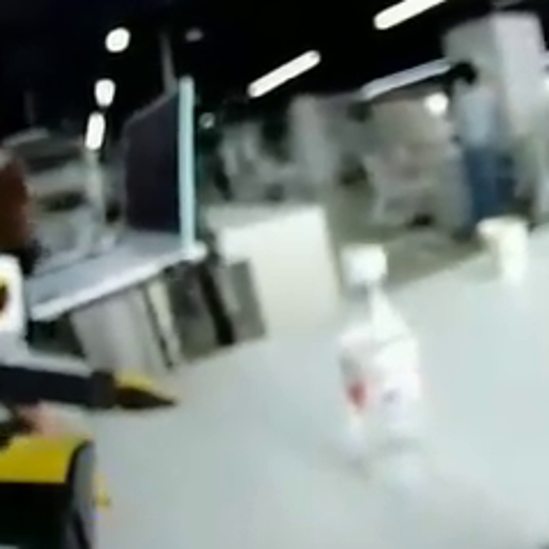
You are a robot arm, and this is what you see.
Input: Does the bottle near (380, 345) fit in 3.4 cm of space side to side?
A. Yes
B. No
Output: B
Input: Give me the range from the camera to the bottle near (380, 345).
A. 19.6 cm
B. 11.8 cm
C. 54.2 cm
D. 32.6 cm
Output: D
